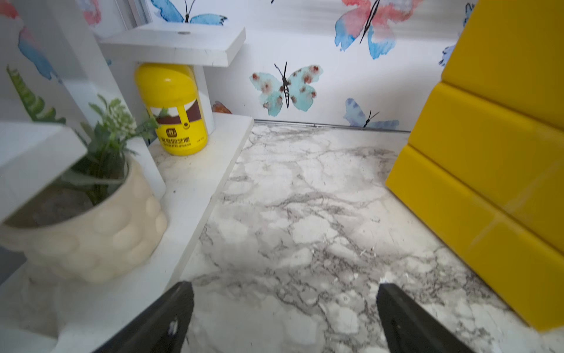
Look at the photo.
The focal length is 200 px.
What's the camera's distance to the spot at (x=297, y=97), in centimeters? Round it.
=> Close to 45 centimeters.
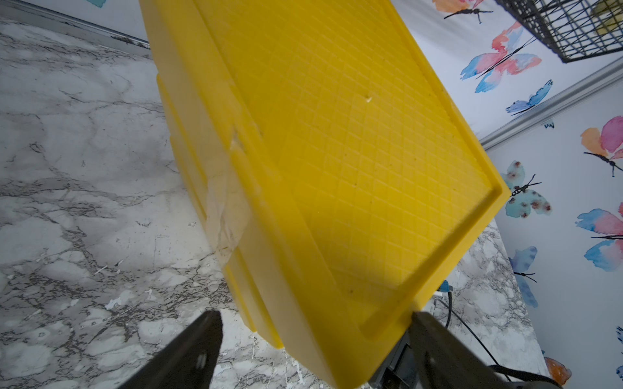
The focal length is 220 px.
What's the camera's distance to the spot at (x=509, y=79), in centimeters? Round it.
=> Close to 46 centimeters.
